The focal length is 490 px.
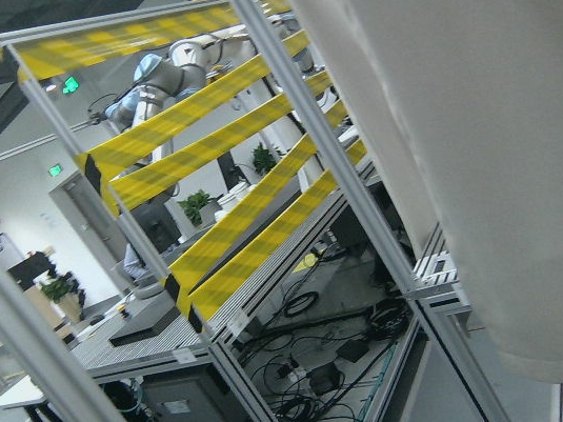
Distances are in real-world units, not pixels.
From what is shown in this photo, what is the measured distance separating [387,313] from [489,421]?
1.408m

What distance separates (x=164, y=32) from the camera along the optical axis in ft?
5.339

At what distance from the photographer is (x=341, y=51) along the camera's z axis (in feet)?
2.921

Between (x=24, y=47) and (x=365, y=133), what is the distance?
86.2 cm

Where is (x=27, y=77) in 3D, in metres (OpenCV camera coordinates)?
(-0.607, -0.320, 1.190)

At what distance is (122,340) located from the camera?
5.971ft

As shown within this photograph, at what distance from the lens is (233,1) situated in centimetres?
82.2

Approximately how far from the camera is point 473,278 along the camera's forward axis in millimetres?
870

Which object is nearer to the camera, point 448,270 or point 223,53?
point 448,270

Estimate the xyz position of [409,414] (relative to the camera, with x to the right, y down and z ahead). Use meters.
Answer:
(0.507, 0.803, 1.897)

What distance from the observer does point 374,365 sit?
2.135 meters

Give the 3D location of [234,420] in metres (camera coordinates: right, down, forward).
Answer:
(-0.203, 0.898, 2.071)

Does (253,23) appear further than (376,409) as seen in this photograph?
No

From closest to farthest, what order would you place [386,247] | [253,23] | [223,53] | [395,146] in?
[253,23], [386,247], [395,146], [223,53]

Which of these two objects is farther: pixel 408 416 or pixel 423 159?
pixel 408 416

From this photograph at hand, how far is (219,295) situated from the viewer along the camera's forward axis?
4.813 ft

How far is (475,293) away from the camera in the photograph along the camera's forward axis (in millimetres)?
880

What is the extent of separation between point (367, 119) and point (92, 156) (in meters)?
0.719

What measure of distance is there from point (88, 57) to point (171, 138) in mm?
320

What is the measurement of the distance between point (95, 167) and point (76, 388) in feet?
3.048

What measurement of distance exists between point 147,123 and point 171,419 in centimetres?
144.8

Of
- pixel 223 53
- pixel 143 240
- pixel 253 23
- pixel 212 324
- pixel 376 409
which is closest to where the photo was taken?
pixel 253 23

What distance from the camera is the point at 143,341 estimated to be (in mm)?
1717
